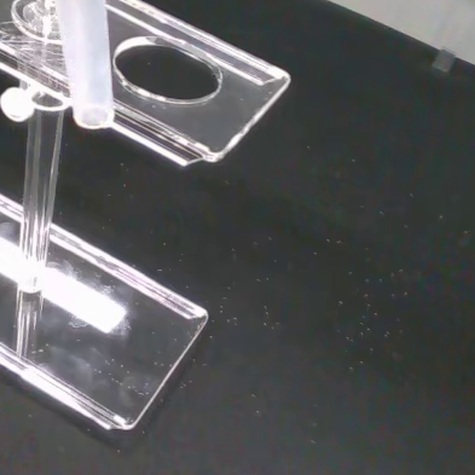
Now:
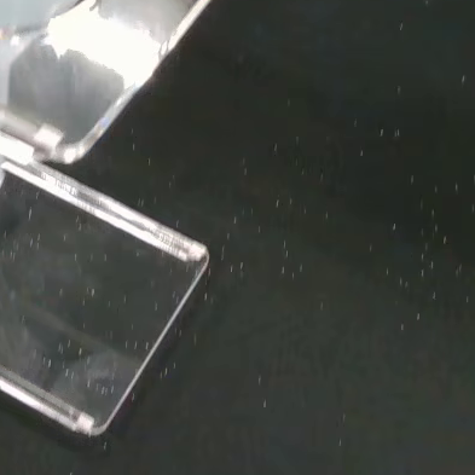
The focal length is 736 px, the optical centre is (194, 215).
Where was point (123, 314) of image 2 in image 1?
[145, 349]
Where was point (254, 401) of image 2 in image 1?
[242, 419]
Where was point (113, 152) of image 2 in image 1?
[135, 239]
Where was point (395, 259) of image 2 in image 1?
[341, 334]
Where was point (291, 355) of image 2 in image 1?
[268, 391]
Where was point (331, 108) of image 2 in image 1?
[293, 230]
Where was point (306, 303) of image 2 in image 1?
[278, 357]
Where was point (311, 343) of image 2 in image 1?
[282, 384]
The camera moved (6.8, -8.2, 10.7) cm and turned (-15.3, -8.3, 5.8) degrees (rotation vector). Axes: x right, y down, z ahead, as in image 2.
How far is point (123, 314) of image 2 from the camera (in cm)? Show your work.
Same point in image 1: (145, 349)
Lens distortion: small
Without the rotation = (145, 349) rotated by (15.3, 8.3, -5.8) degrees = (256, 150)
Disparity in y = 150 - 314 = -164 px
Pixels from centre = 150 - 215 = -65 px
Depth = (focal length * move down - pixels from centre * move ahead) / disparity = (736 * (-8.2) - (-65) * 10.7) / (-164) = (-6035.2 - (-695.5)) / (-164) = -5339.7 / (-164) = 32.6 cm
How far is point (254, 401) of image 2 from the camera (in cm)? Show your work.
Same point in image 1: (242, 419)
Lens distortion: small
Without the rotation = (242, 419) rotated by (15.3, 8.3, -5.8) degrees = (358, 208)
Disparity in y = 208 - 401 = -193 px
Pixels from centre = 208 - 215 = -7 px
Depth = (focal length * move down - pixels from centre * move ahead) / disparity = (736 * (-8.2) - (-7) * 10.7) / (-193) = (-6035.2 - (-74.9)) / (-193) = -5960.3 / (-193) = 30.9 cm
